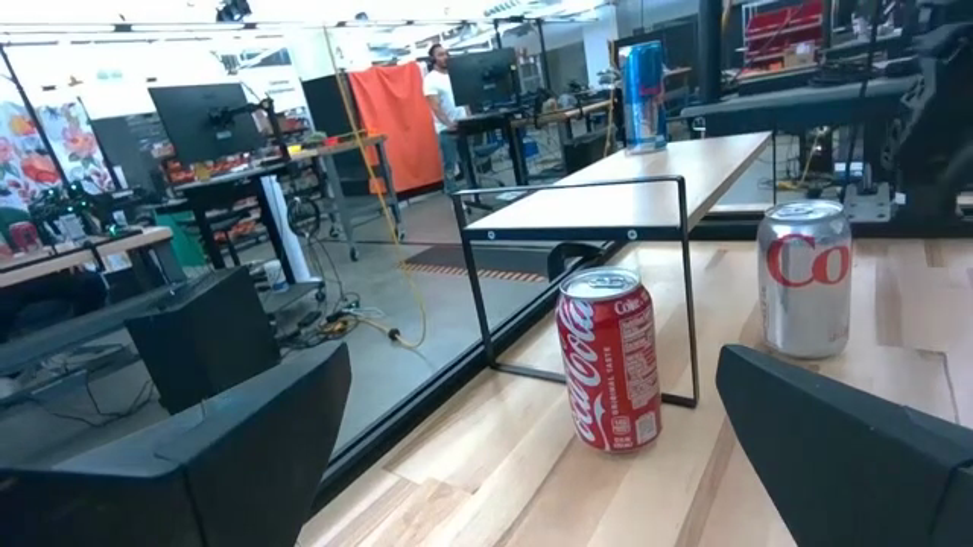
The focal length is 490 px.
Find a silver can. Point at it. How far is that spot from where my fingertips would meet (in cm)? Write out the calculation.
Where the fingertips would meet: pixel (536, 364), depth ≈ 11.0 cm
Silver can: pixel (806, 277), depth ≈ 37.8 cm
Ahead = object depth − fingertip depth = 37.8 − 11.0 = 26.8 cm
Right of the fingertips ≈ 23.4 cm
Down from the fingertips ≈ -2.0 cm
Distance = √(ahead² + right² + down²) = √(26.8² + 23.4² + (-2.0)²) = 35.6 cm
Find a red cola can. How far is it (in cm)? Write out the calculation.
Location: (611, 360)
Edges: (599, 266), (619, 452)
Size in pixels = √((619 − 599)² + (452 − 266)²) = 187 px
Real size ≈ 13.0 cm
Distance = focal length × real size ÷ size in pixels = 490 × 13.0 ÷ 187 = 34.1 cm
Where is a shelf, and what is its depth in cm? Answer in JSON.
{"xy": [639, 183], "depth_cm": 43.0}
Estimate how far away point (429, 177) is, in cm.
509.2
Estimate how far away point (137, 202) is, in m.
2.75
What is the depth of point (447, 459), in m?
0.38
